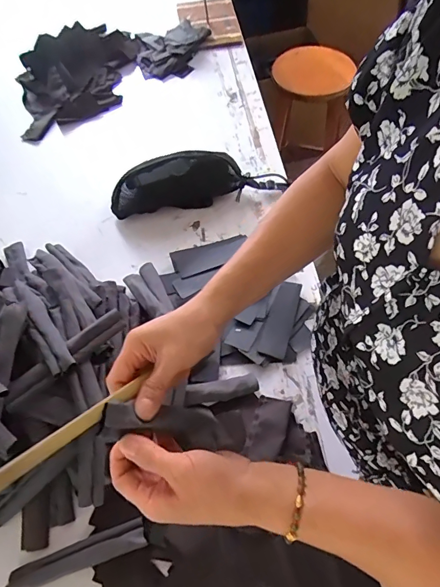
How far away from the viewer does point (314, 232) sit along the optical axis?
0.442m

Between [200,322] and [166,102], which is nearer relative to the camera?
[200,322]

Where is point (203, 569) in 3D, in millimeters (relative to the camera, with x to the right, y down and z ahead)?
(-20, 352, 536)

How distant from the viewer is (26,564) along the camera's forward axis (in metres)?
0.573

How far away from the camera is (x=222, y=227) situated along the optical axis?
0.854 m

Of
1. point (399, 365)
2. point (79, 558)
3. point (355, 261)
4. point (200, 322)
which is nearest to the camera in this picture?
point (399, 365)

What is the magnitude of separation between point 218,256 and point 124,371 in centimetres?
44.6

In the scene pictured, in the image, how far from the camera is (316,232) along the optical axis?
1.451 ft

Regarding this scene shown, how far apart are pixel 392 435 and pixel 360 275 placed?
11.6 centimetres

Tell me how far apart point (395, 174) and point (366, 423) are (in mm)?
248

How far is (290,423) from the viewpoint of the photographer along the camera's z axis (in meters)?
0.630

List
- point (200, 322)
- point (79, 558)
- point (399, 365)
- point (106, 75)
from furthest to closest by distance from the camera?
1. point (106, 75)
2. point (79, 558)
3. point (200, 322)
4. point (399, 365)

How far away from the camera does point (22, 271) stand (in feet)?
2.651

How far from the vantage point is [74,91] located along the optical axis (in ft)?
3.636

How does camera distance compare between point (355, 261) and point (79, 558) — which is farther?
point (79, 558)

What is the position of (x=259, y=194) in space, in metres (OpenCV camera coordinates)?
(0.087, -0.217, 0.880)

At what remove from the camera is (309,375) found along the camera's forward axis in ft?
2.227

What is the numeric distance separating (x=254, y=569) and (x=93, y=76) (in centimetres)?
118.6

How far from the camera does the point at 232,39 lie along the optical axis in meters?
1.219

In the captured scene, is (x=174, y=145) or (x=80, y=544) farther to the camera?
(x=174, y=145)

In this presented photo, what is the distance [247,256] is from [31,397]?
360 millimetres

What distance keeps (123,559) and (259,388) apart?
0.295 metres

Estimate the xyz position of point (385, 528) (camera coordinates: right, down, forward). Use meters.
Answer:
(0.129, 0.183, 0.321)
